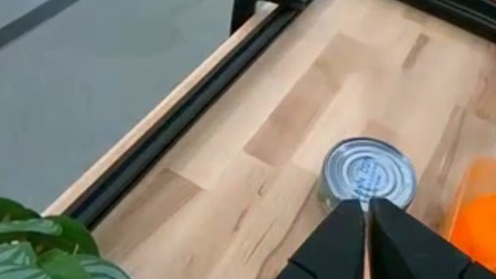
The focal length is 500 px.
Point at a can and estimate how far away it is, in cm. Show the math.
Location: (367, 170)
Opposite edges: (322, 174), (415, 174)
Apparent size = 415 − 322 = 93 px
Real size ≈ 8.2 cm
Distance = focal length × real size ÷ apparent size = 500 × 8.2 ÷ 93 = 44.1 cm
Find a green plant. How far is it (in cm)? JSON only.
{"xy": [14, 262], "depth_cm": 25.0}
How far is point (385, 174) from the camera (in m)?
0.435
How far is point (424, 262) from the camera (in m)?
0.074
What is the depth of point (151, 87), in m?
1.597
